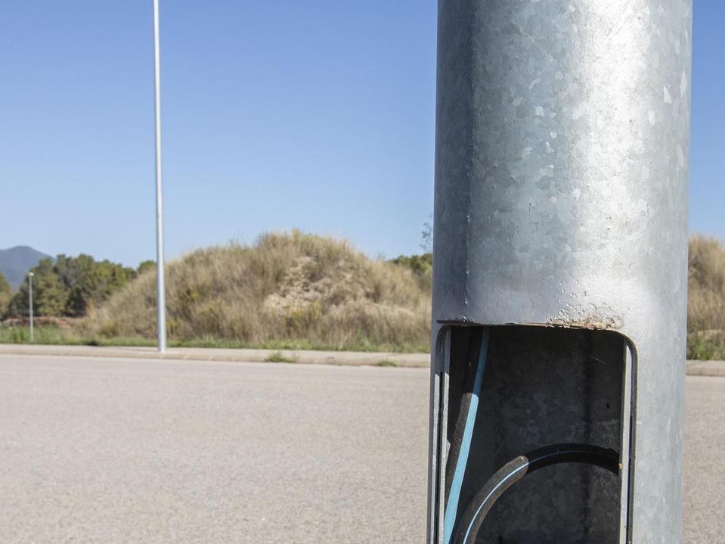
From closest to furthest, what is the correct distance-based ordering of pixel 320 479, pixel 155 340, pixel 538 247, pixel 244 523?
pixel 538 247 < pixel 244 523 < pixel 320 479 < pixel 155 340

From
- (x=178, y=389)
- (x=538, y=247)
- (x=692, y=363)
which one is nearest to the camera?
(x=538, y=247)

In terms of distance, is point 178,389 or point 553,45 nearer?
point 553,45

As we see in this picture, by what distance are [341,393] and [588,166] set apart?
1111 centimetres

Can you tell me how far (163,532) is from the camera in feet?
17.0

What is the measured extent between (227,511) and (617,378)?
15.4ft

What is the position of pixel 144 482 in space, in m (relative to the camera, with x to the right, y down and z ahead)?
(-1.39, 1.34, 6.50)

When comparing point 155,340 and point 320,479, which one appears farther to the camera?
point 155,340

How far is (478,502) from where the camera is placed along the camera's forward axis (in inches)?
46.3

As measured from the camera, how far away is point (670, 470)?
1102 mm

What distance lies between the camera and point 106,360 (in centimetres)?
1963

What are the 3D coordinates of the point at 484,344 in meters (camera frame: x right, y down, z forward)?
(0.14, 0.09, 1.19)

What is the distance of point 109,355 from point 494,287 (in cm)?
2096

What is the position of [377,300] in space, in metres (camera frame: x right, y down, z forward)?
(0.44, 0.83, 28.83)

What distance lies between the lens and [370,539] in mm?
4950

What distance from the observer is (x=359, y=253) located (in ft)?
101

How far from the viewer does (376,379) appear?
14293 millimetres

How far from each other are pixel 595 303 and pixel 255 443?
7151mm

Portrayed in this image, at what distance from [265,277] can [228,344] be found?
19.1ft

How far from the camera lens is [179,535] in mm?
5117

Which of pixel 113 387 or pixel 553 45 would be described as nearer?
pixel 553 45

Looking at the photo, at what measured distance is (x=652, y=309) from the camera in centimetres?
109

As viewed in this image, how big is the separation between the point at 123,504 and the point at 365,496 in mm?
1393
